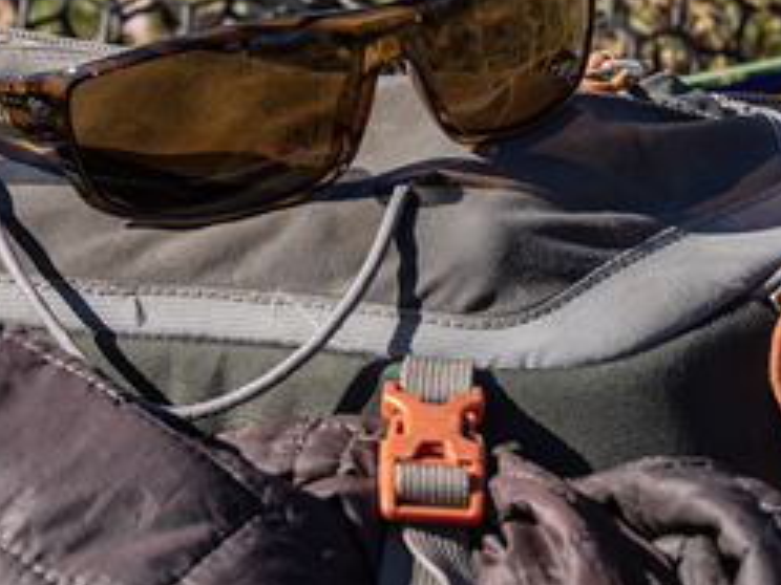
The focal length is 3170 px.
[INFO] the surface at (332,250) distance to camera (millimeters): 672
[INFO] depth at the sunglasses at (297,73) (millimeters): 668
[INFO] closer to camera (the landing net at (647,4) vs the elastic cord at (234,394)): elastic cord
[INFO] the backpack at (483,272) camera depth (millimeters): 660
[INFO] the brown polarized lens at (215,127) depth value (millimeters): 670
